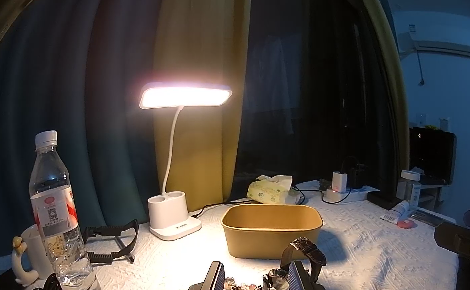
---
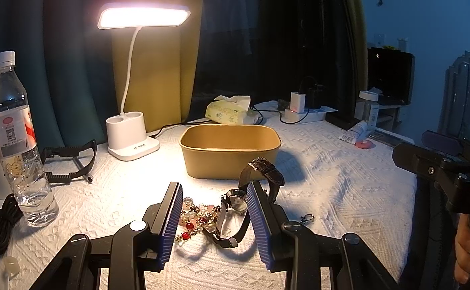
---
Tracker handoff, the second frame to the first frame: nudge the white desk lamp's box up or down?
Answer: down
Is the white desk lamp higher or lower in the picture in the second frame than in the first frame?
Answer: higher
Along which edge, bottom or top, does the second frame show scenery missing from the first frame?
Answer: bottom
